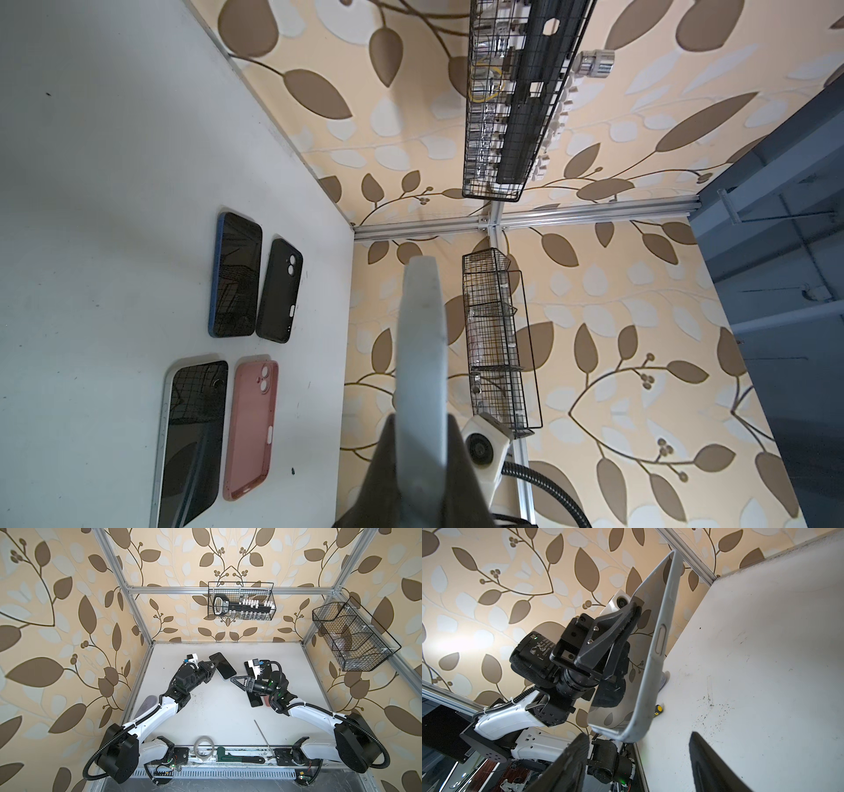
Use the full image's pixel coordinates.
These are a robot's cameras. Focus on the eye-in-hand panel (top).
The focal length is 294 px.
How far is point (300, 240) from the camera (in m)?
0.557
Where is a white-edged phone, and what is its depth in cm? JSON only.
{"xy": [194, 434], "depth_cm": 31.1}
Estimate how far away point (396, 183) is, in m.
0.713
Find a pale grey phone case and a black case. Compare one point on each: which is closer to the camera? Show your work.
Pale grey phone case: at (420, 320), depth ≈ 6.6 cm
Black case: at (279, 291), depth ≈ 47.5 cm
Comparison: 6.6 < 47.5
Answer: pale grey phone case
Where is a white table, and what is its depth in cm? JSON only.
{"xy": [92, 183], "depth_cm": 24.3}
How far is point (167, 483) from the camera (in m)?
0.281
